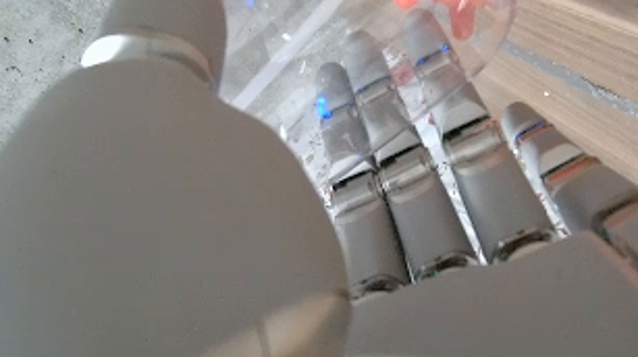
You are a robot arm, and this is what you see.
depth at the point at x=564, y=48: 26 cm.
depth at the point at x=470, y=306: 6 cm.
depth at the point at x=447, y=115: 12 cm.
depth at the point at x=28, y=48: 71 cm.
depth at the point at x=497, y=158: 11 cm.
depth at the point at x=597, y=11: 20 cm.
